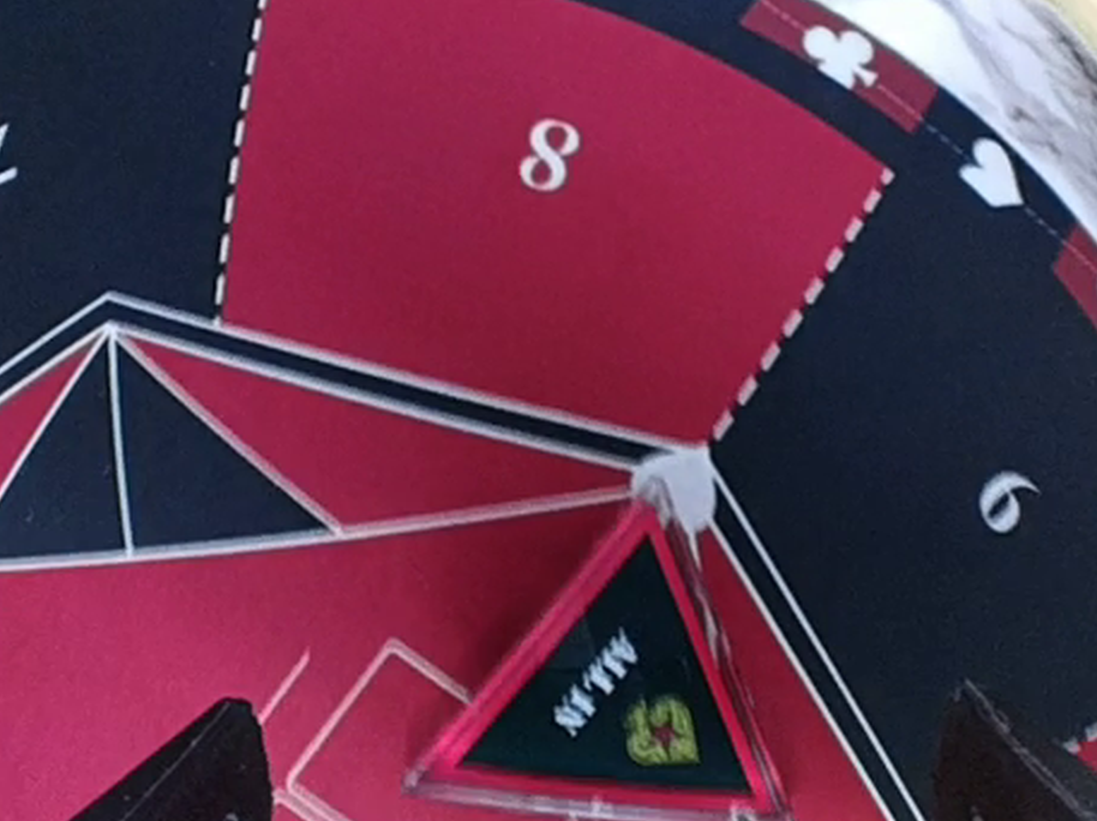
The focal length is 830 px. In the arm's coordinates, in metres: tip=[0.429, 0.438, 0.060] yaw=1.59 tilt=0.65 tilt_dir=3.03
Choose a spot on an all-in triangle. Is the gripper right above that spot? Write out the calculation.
All-in triangle: pixel (613, 716)
Going straight down, the gripper lands at: (582, 682)
Offset right in the picture ≈ 0.006 m
Offset up in the picture ≈ -0.007 m
Picture right, in the arm's axes = (cos(yaw), sin(yaw)) = (cos(1.59), sin(1.59)) = (-0.019, 1.000)
Picture up, in the arm's axes = (-sin(yaw), cos(yaw)) = (-1.000, -0.019)
Move = offset right · picture right + offset up · picture up = 0.006 · (-0.019, 1.000) + (-0.007) · (-1.000, -0.019) = (0.007, 0.006) m
Target = tip + move = (0.429, 0.438) + (0.007, 0.006) = (0.436, 0.444) m
Length of the move = √(0.007² + 0.006²) = 0.009 m
Lined up (within 0.02 m)? 0.009 < 0.02, so yes
